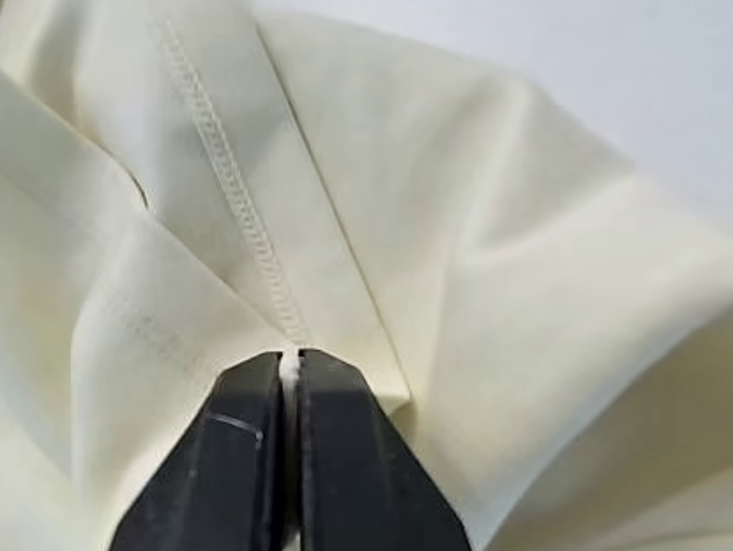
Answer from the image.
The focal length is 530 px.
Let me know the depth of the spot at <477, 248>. 9.5cm.
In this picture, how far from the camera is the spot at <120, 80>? 12.2cm.
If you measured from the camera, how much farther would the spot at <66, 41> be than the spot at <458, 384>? 4.5cm.
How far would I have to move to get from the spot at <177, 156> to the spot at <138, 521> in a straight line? 7.9cm.
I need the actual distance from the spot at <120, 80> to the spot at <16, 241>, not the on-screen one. 4.4cm.
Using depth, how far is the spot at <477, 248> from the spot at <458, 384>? 2.3cm.
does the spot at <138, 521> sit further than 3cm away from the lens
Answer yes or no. Yes.
